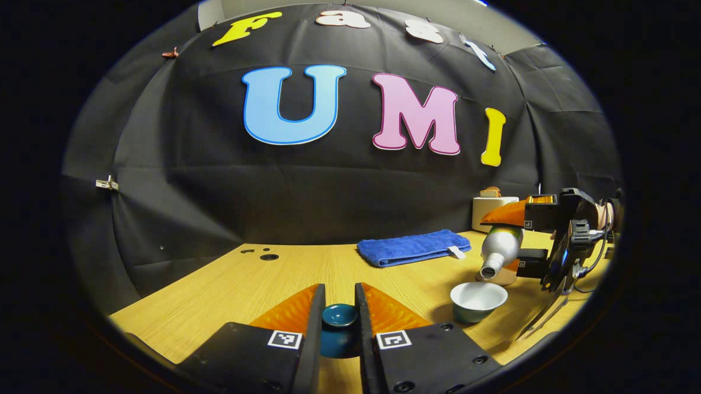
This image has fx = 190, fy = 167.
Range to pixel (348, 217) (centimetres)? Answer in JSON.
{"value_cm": 60.5}
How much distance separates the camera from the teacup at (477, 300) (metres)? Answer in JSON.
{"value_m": 0.175}
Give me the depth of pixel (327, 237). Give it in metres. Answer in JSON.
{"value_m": 0.609}
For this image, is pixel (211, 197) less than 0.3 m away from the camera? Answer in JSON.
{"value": false}
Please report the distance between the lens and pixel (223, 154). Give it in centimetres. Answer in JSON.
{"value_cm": 46.4}
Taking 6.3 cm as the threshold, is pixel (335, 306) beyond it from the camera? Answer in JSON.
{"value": true}
